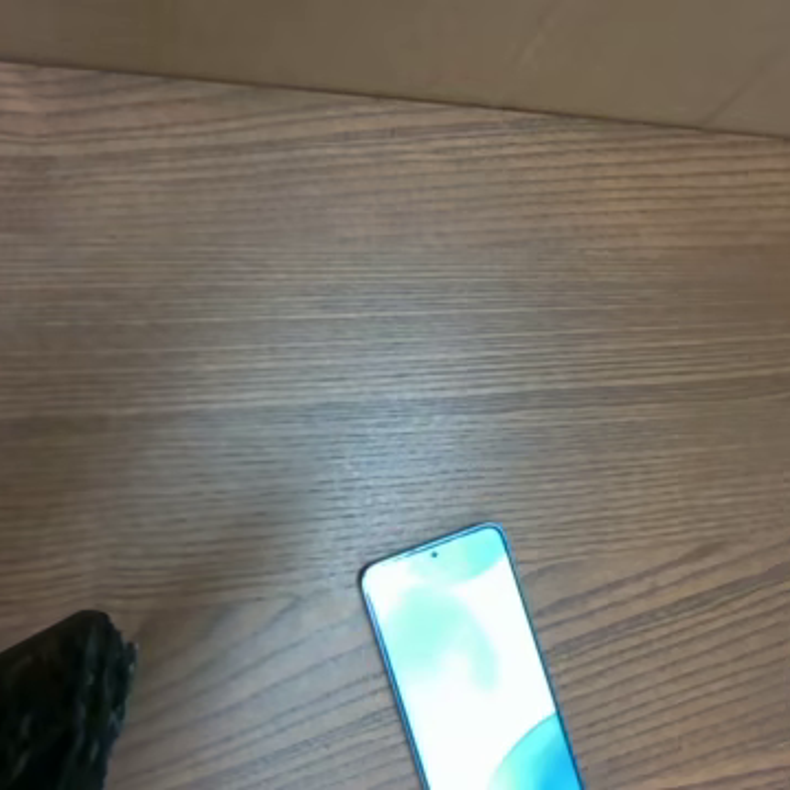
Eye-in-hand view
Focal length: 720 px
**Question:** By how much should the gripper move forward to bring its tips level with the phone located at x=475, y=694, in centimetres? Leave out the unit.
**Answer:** 17.6

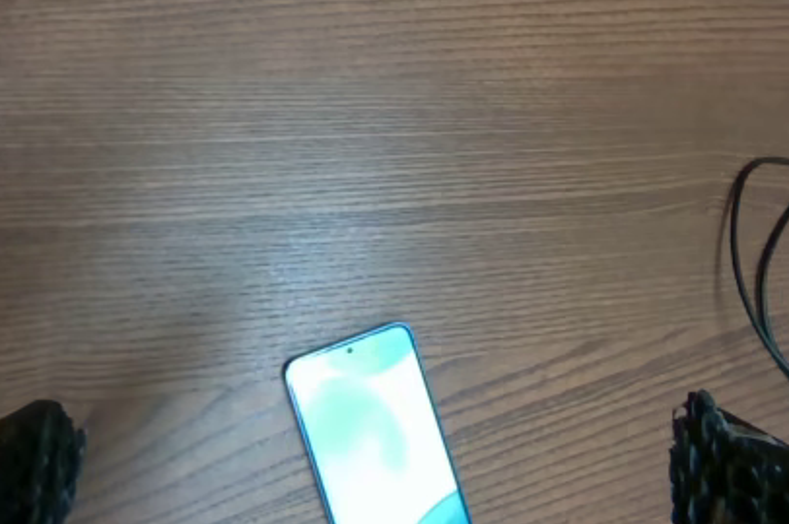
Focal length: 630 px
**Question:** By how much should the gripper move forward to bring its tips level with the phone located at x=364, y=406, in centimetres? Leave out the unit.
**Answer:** 19.3

